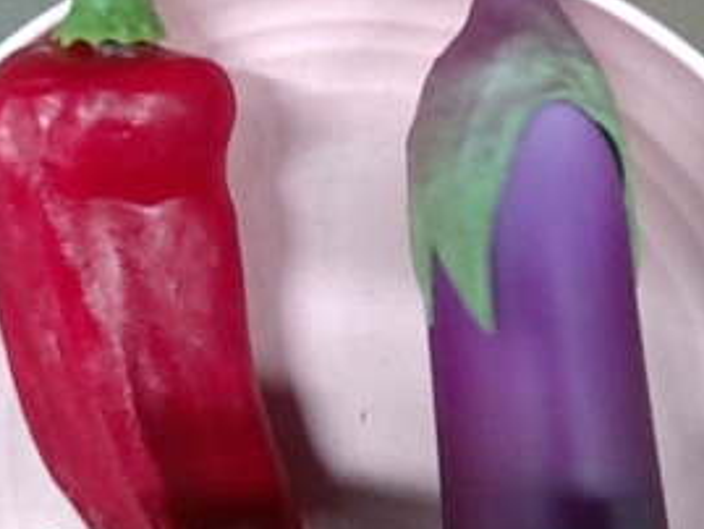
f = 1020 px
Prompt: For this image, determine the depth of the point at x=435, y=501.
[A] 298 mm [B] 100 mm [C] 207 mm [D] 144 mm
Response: C

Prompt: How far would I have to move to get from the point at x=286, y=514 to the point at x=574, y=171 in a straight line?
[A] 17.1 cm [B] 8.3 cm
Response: B

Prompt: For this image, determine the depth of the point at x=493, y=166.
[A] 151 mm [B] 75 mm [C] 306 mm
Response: A

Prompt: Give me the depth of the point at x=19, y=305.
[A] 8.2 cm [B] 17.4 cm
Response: B

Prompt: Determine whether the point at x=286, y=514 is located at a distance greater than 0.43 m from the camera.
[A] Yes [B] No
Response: B

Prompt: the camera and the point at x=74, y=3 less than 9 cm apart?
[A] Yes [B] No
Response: B

